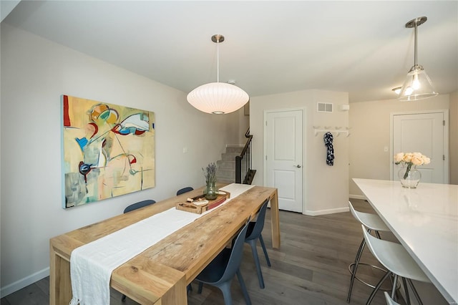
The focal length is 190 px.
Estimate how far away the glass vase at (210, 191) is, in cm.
193.0
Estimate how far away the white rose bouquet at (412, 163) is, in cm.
194.8
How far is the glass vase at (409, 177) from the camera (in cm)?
200.8
